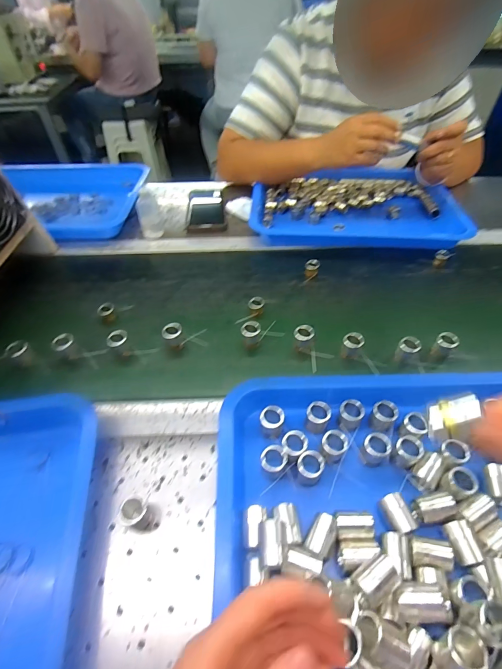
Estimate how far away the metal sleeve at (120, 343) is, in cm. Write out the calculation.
Edge pixels: (119, 329), (119, 359)
Actual size parallel to the image plane ≈ 3.8 cm
Apparent size = 359 - 329 = 30 px
Focal length ≈ 330 px
Depth = focal length · actual size / apparent size = 330 · 3.8 / 30 = 41.8 cm
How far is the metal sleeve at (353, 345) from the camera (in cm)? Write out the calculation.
Edge pixels: (352, 332), (352, 358)
Actual size parallel to the image plane ≈ 3.3 cm
Apparent size = 358 - 332 = 26 px
Depth = focal length · actual size / apparent size = 330 · 3.3 / 26 = 41.9 cm
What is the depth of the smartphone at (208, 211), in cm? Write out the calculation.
Edge pixels: (206, 190), (206, 232)
Actual size parallel to the image plane ≈ 8.5 cm
Apparent size = 232 - 190 = 42 px
Depth = focal length · actual size / apparent size = 330 · 8.5 / 42 = 66.8 cm
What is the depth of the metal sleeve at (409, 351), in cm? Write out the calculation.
Edge pixels: (407, 336), (407, 363)
Actual size parallel to the image plane ≈ 3.4 cm
Apparent size = 363 - 336 = 27 px
Depth = focal length · actual size / apparent size = 330 · 3.4 / 27 = 41.6 cm
